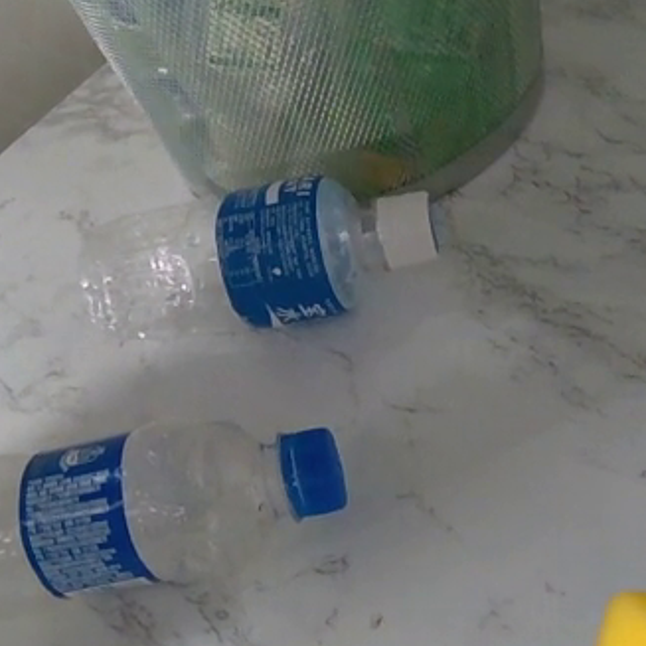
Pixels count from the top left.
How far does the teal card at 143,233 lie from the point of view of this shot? This photo doesn't show any teal card.
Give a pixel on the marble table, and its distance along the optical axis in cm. 605,443, 27 centimeters
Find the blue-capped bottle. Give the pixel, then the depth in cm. 111,512, 27 centimeters
